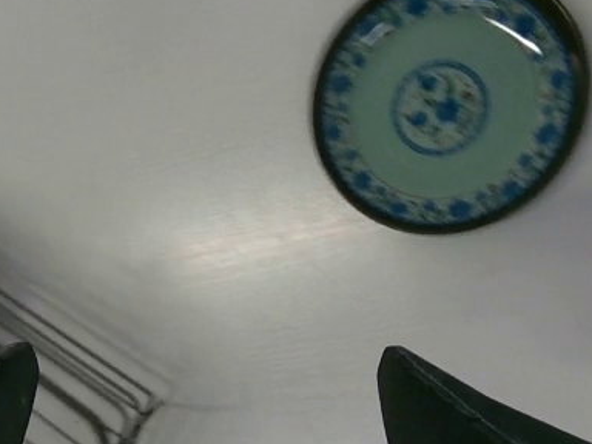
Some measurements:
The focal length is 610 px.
(1) Reading the photo right to left like a line of Arabic text, do you come to the dish rack near [93, 409] before or after the photo's centre?
Solution: After
(2) Laying a cloth over one half of the frame, left or right, which half leaves the part of the dish rack near [93, 409] uncovered?
Solution: Right
